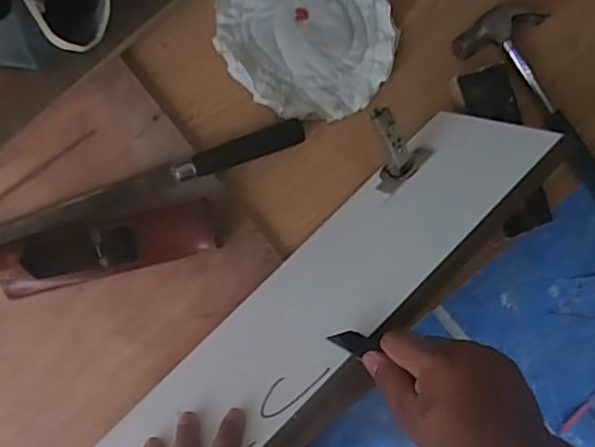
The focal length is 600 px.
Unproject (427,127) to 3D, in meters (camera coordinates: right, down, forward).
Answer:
(0.131, -0.092, 0.615)

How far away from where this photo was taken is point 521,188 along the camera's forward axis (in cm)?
49.9

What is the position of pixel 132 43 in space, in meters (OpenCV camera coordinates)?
(-0.153, -0.162, 0.595)

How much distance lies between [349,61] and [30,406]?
44.7 centimetres

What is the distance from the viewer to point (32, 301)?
1.782ft

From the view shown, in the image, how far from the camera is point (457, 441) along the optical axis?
0.37 meters

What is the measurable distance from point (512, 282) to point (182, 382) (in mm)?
932

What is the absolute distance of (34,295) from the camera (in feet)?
1.78

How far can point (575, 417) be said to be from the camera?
1265 mm

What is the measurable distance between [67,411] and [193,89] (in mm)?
327

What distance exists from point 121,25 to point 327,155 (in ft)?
0.72

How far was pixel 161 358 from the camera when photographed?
56.1cm

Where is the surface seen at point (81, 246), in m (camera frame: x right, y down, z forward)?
(-0.192, 0.023, 0.539)

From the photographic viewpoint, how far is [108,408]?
0.54 metres

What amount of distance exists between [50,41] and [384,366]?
14.58 inches

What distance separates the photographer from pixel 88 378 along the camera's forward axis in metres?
0.54

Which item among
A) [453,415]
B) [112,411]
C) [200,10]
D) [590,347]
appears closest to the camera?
[453,415]

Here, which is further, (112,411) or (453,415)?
(112,411)

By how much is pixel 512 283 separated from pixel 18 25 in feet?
3.49

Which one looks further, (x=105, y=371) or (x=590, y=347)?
(x=590, y=347)

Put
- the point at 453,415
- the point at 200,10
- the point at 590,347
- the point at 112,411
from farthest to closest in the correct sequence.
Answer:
the point at 590,347 → the point at 200,10 → the point at 112,411 → the point at 453,415

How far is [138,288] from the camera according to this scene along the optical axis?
560 mm
